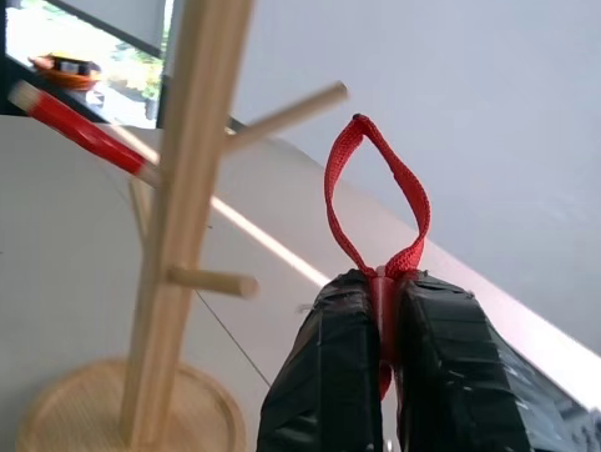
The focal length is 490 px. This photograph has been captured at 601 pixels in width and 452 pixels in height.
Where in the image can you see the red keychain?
[373, 194]

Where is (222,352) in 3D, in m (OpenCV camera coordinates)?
(-0.060, 0.098, 0.381)

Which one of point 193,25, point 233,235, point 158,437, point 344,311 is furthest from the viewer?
point 233,235

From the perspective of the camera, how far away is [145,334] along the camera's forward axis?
234mm

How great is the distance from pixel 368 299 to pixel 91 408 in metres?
0.268

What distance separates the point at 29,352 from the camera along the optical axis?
331 millimetres

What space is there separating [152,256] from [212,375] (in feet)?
0.557

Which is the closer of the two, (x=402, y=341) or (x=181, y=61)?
(x=402, y=341)

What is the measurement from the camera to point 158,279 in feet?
0.723

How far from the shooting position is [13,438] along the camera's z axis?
10.87 inches

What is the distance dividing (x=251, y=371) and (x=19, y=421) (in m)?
0.151

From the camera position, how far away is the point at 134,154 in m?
0.198

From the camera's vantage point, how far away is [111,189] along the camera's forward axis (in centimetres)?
56.8

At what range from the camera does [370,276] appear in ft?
0.308

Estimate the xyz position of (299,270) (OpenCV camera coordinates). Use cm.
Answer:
(0.0, 4.8, 53.1)

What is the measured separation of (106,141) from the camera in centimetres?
19.1

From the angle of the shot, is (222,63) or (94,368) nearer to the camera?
(222,63)

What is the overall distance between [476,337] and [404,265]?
3.3 centimetres
